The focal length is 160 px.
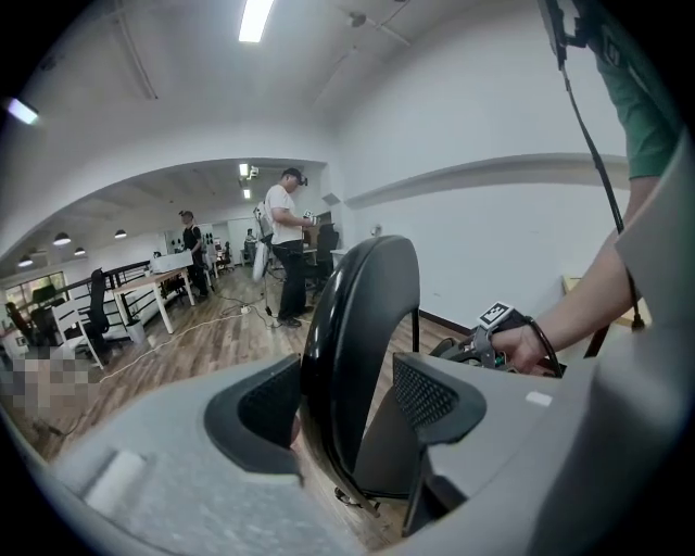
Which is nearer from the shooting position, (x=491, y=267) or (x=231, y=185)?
(x=491, y=267)

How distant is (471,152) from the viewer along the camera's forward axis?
0.890m

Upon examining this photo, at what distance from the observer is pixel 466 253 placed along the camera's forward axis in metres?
1.256

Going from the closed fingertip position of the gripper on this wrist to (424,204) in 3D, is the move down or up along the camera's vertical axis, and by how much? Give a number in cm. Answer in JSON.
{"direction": "up", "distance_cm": 79.8}

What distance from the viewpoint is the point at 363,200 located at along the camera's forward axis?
91.33 inches

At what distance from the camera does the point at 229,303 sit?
8.564 feet

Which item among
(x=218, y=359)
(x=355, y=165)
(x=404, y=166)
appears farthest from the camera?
(x=355, y=165)

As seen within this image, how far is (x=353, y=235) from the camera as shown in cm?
269.5

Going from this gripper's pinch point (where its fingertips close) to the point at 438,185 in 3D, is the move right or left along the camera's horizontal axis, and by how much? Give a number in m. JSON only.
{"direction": "right", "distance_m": 0.882}

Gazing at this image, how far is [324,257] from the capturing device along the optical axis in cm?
258.9

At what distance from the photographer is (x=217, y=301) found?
107.21 inches

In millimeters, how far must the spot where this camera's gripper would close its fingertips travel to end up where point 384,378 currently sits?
1187

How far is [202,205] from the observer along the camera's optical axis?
3910 millimetres

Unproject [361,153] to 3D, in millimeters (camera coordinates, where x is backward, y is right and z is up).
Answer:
(-1924, 214, 1683)

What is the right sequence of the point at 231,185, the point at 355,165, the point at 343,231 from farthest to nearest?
the point at 231,185 > the point at 343,231 > the point at 355,165

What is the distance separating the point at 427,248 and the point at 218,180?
5992 millimetres

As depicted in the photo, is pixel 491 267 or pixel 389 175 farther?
pixel 389 175

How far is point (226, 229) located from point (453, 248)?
6.002 meters

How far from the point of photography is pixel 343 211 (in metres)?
2.595

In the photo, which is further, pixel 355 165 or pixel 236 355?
pixel 355 165

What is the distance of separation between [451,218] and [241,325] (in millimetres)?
2673

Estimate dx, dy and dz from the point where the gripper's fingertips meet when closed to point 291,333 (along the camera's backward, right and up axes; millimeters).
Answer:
(-1580, -598, -579)

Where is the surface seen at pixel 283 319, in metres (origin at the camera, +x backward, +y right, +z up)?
(-1.939, -0.769, -0.545)

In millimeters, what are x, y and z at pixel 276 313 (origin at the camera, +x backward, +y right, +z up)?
(-2183, -977, -523)

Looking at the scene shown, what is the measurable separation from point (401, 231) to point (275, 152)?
2135 mm

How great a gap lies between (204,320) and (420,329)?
2.925m

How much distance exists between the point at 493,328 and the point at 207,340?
237.8 cm
